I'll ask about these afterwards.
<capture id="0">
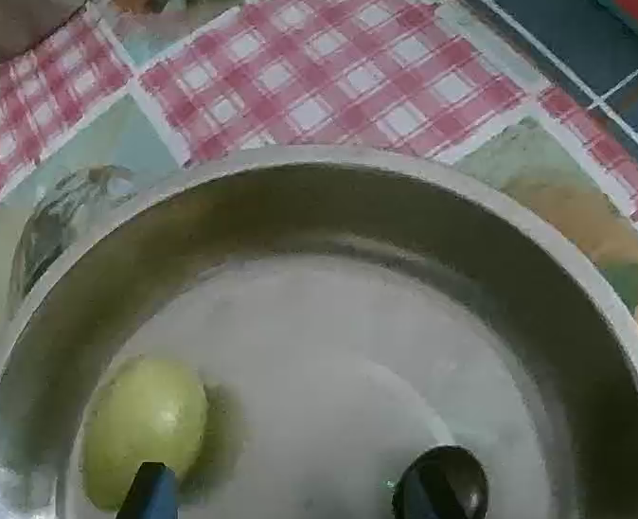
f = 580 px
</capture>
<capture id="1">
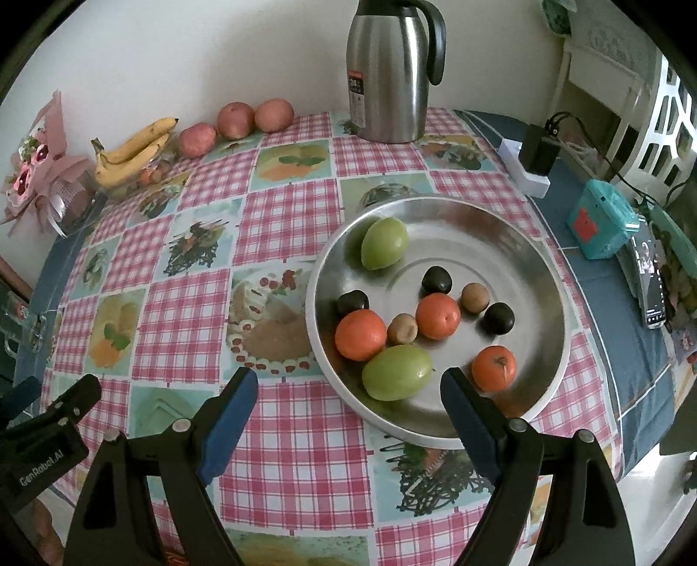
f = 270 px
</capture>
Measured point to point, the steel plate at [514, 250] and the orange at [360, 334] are 18.5 centimetres apart.
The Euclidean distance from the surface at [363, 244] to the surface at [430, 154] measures 22.3 centimetres.
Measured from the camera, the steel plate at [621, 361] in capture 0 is 14.6 centimetres away.
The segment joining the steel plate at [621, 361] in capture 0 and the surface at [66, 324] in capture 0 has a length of 18.3 centimetres.
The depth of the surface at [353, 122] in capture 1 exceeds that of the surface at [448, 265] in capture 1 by 11.7 centimetres.
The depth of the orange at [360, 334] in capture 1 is 18.9 centimetres.
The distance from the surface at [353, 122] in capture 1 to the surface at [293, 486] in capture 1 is 48.0 centimetres.
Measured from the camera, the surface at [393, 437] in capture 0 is 18.2 centimetres away.
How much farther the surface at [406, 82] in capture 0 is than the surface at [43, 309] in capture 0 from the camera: 3.9 centimetres.
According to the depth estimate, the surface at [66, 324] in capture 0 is 19.5 centimetres from the camera.
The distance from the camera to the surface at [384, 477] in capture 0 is 17.7 centimetres.
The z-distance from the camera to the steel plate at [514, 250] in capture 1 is 23.4 centimetres.
